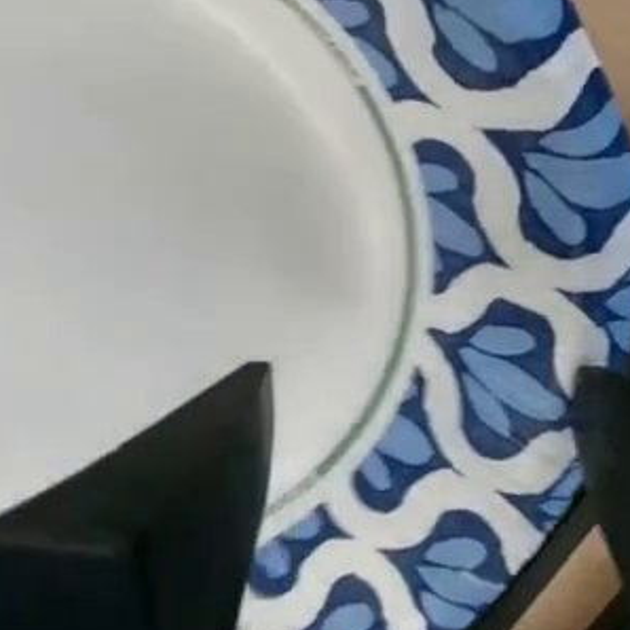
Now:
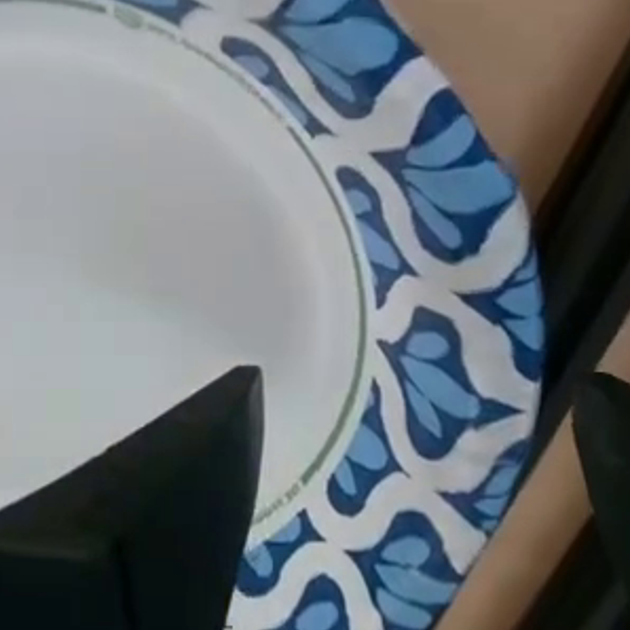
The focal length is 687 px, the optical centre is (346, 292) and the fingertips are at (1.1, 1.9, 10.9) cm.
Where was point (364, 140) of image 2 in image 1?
[480, 115]
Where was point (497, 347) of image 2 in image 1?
[592, 349]
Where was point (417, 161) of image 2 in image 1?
[553, 147]
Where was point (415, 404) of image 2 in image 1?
[475, 400]
